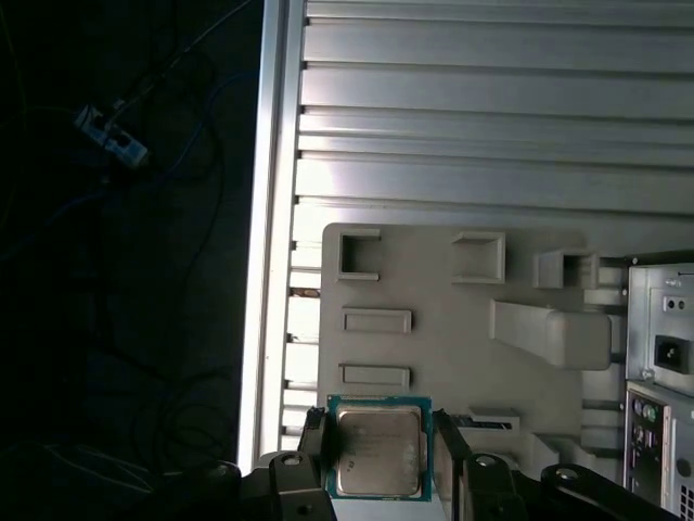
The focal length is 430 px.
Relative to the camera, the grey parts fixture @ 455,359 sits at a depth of 35.5cm.
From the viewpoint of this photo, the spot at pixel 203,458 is 121.2cm away.
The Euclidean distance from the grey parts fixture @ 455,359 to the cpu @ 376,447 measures 22.1cm.
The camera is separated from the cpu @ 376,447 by 15.0cm.
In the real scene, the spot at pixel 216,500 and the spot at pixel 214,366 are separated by 118.9cm, point to point.
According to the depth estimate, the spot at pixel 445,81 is 37.0cm from the camera.
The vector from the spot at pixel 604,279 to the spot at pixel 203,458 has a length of 118.2cm.
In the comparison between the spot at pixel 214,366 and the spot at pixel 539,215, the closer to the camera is the spot at pixel 539,215.
